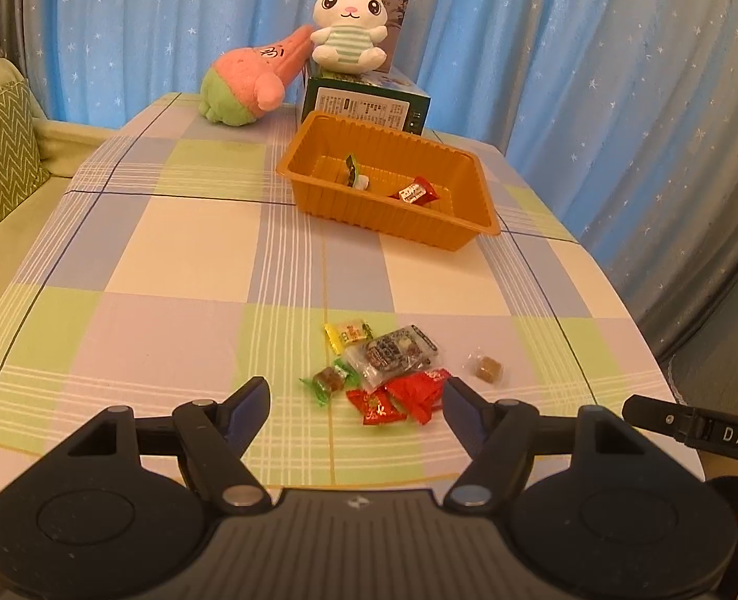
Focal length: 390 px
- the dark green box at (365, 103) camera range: 56.8 centimetres.
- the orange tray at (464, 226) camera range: 43.5 centimetres.
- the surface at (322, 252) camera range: 43.5 centimetres.
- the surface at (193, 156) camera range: 51.2 centimetres.
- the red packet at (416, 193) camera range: 50.6 centimetres.
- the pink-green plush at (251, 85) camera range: 55.7 centimetres.
